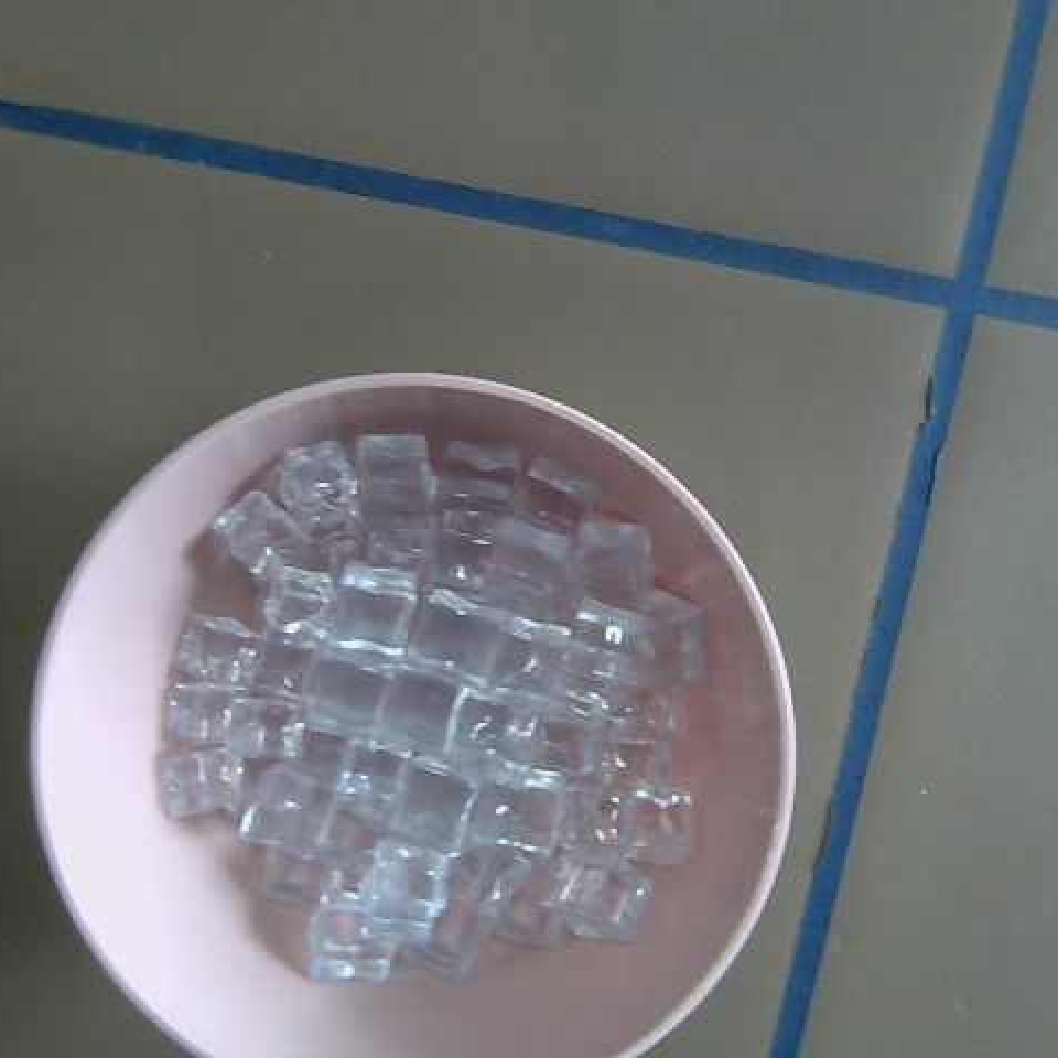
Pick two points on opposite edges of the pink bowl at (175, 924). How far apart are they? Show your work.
Real size ≈ 20.1 cm
Edge pixels: (34, 716), (792, 716)
Apparent size = 792 − 34 = 758 px
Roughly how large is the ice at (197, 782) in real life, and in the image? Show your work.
Real size ≈ 2.4 cm
Edge pixels: (162, 788), (240, 775)
Apparent size = √((240 − 162)² + (788 − 775)²) = 79 px
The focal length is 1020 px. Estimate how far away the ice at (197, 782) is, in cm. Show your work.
Depth = focal length × real size ÷ apparent size = 1020 × 2.4 ÷ 79 = 31.0 cm
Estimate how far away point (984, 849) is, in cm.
35.9
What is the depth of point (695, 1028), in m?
0.367
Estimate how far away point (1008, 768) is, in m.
0.357
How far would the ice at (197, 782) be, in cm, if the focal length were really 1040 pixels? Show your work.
Depth = focal length × real size ÷ apparent size = 1040 × 2.4 ÷ 79 = 31.6 cm
